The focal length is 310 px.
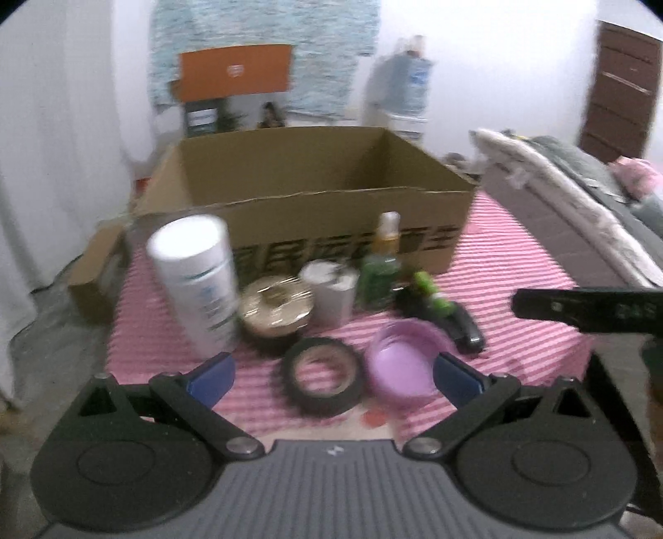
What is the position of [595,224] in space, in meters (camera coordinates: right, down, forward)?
(0.567, -0.151, 0.496)

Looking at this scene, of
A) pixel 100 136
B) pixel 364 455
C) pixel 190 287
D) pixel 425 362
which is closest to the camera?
pixel 364 455

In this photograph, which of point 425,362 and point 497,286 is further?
point 497,286

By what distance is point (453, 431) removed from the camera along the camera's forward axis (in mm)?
69

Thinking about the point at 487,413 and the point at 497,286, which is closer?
the point at 487,413

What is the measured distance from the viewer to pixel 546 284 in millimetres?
364

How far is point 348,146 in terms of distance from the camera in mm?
425

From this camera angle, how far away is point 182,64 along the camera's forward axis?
2.759 feet

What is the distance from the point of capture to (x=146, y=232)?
0.213 meters

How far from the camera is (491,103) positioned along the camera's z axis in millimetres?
1840

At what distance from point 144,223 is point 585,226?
0.778 meters

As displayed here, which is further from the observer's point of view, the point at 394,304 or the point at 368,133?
the point at 368,133

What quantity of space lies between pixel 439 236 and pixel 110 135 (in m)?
1.656

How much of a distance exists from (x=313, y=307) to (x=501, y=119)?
254.7 centimetres

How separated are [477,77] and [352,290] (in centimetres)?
233.3

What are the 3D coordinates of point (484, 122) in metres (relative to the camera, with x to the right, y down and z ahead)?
(1.156, -1.304, 1.956)

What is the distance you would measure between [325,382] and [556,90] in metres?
3.080

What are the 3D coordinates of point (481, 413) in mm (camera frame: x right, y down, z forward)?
(40, 32, 75)

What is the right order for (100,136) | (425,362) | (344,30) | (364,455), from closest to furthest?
(364,455) → (425,362) → (100,136) → (344,30)

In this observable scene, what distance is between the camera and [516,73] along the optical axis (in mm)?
1675

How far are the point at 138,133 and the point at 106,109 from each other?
1.089 feet

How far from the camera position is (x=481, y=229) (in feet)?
1.458

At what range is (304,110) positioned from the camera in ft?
5.578
